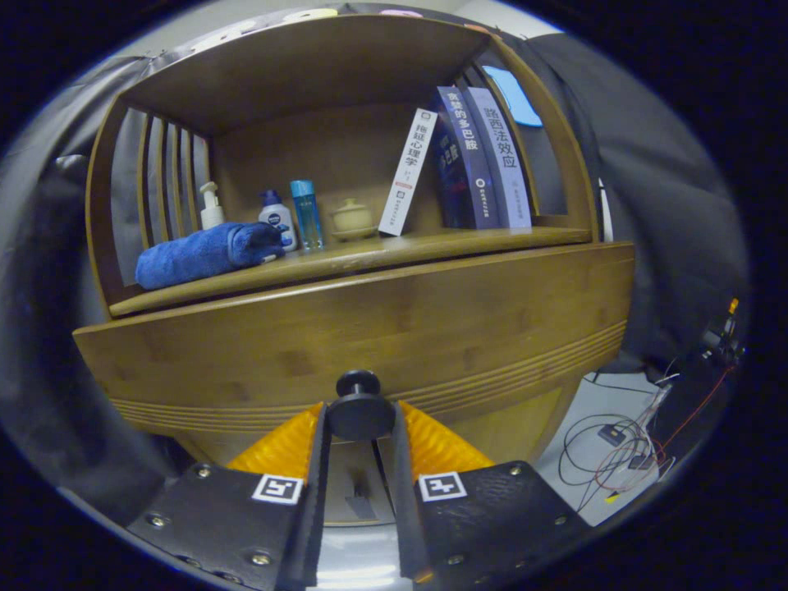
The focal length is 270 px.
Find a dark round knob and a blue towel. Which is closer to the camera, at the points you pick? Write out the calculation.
Dark round knob: pixel (359, 380), depth ≈ 15.8 cm
Blue towel: pixel (231, 247), depth ≈ 24.3 cm
Depths: 15.8 < 24.3
Answer: dark round knob
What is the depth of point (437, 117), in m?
0.306
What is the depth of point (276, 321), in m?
0.144
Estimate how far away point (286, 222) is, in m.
0.447
